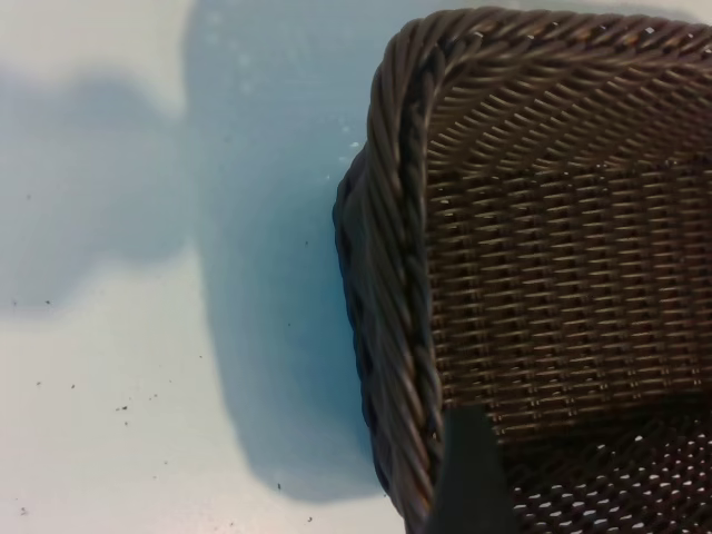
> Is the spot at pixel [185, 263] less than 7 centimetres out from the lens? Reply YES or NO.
NO.
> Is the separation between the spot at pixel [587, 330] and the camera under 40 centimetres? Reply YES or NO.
YES.
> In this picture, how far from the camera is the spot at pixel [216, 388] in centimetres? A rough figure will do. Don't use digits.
Fifteen centimetres.
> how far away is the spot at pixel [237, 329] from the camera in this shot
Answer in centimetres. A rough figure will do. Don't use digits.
Fifteen centimetres.
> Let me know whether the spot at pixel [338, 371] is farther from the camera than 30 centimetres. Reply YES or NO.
NO.
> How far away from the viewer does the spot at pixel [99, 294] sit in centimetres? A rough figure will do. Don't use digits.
Fourteen centimetres.
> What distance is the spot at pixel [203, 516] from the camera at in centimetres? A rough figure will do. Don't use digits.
Fifteen centimetres.
